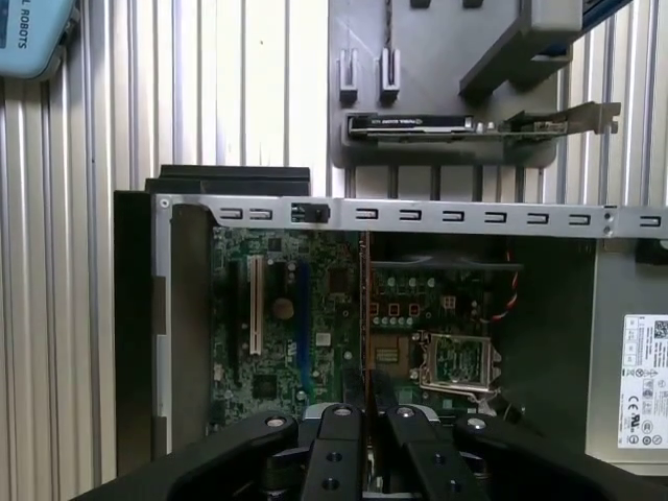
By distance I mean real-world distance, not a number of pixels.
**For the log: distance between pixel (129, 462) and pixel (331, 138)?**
around 28.5 centimetres

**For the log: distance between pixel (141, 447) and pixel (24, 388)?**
around 25.8 centimetres

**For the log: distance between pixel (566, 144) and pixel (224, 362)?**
around 37.3 centimetres

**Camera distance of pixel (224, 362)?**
around 37.3 centimetres

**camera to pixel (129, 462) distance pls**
around 21.9 centimetres

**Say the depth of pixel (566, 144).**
around 37.9 centimetres

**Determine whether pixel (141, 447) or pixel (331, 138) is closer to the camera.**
pixel (141, 447)

